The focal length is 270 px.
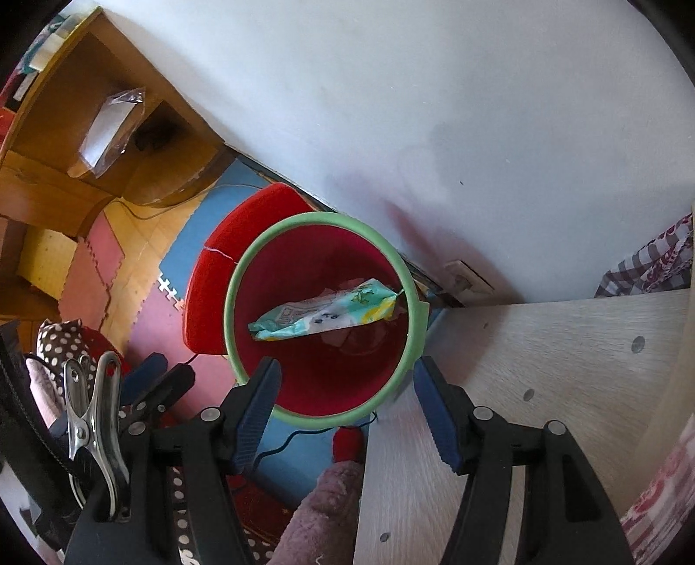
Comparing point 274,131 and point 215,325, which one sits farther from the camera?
point 274,131

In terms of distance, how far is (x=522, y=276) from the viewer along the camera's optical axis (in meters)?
0.274

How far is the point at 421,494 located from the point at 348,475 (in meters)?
0.524

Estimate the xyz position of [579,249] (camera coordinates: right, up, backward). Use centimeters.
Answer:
(18.7, 2.9, -15.6)

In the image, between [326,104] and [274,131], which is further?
[274,131]

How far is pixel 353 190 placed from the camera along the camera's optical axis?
44.4 cm

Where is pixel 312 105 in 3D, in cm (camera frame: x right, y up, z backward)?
(-4.0, 19.9, -25.3)

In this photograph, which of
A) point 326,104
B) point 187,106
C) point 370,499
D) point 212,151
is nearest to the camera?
point 326,104

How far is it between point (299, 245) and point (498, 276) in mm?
277

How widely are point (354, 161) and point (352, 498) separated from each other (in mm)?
739

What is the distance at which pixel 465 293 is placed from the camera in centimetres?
49.3

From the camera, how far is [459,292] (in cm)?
50.6

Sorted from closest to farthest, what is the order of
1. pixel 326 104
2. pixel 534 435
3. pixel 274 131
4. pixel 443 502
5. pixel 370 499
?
pixel 534 435
pixel 443 502
pixel 326 104
pixel 370 499
pixel 274 131

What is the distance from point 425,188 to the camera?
27.7 centimetres

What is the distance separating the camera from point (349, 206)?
543 mm

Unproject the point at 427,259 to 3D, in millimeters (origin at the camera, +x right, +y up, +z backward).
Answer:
(155, 46, -509)

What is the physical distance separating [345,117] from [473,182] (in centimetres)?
14.3

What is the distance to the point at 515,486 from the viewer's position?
0.129 metres

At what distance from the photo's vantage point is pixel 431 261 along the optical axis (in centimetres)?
49.6

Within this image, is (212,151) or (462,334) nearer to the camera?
(462,334)

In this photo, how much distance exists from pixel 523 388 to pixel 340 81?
0.329 metres

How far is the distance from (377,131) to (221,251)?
234mm

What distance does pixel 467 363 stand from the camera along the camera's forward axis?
367mm
